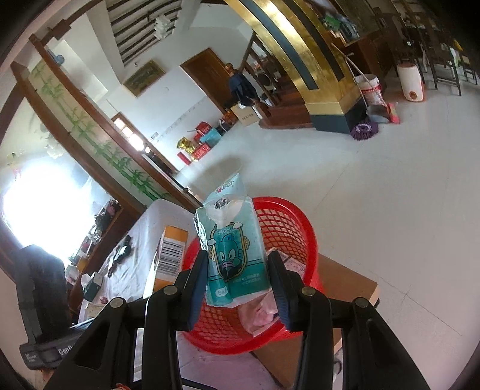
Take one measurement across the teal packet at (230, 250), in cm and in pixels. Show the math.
Real size ≈ 3.4 cm
Edges: (208, 254), (264, 246)
Size in pixels = √((264 - 208)² + (254 - 246)²) = 57 px
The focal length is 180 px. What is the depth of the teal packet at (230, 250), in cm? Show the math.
Depth = focal length × real size / size in pixels = 180 × 3.4 / 57 = 10.7 cm
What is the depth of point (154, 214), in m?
0.678
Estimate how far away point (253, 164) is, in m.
2.228
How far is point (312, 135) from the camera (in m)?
1.805
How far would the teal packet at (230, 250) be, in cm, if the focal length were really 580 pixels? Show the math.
Depth = focal length × real size / size in pixels = 580 × 3.4 / 57 = 34.6 cm
